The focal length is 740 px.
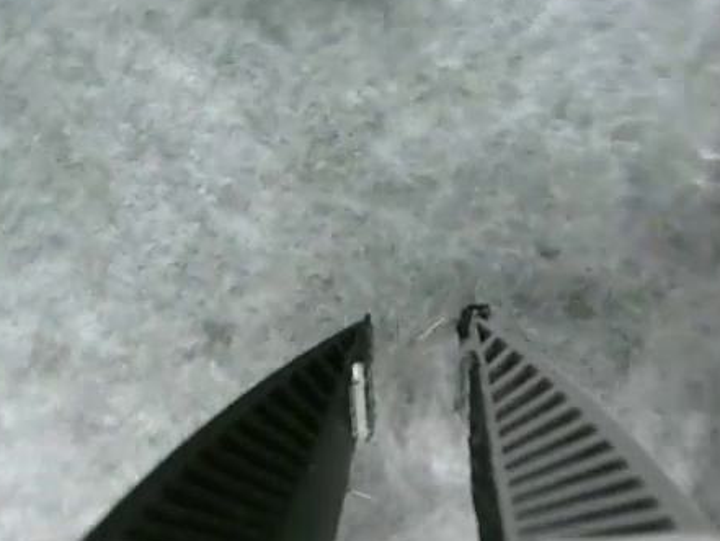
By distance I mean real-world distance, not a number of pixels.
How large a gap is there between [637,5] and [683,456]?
0.146m

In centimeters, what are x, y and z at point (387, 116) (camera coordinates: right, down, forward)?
(0.7, -3.7, 17.7)

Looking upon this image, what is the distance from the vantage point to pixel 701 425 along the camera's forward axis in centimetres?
23.9

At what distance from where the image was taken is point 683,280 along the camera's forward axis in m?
0.216

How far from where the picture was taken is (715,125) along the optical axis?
7.88 inches

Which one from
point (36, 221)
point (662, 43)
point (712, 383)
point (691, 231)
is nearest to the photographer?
point (36, 221)

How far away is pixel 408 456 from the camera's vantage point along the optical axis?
0.709 ft

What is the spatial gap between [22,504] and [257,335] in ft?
0.237

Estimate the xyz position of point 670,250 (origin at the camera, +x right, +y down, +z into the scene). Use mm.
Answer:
(91, -6, 211)

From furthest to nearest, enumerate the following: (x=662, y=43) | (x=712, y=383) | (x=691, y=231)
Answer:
(x=712, y=383) > (x=691, y=231) > (x=662, y=43)

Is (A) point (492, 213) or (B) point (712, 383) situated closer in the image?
(A) point (492, 213)

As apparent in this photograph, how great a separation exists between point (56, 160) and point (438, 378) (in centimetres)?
11.2

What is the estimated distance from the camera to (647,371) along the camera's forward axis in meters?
0.225

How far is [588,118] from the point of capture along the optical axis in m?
0.190

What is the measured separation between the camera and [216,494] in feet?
0.313

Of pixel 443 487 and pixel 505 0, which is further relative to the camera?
pixel 443 487

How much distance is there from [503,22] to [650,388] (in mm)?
123

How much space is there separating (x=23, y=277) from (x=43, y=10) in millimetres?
59

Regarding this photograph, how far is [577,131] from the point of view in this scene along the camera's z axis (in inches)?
7.51

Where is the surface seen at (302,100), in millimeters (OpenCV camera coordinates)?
(-13, -40, 171)

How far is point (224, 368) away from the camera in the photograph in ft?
0.629

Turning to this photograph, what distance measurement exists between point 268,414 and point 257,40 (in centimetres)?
9.1

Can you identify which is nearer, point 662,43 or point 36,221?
point 36,221
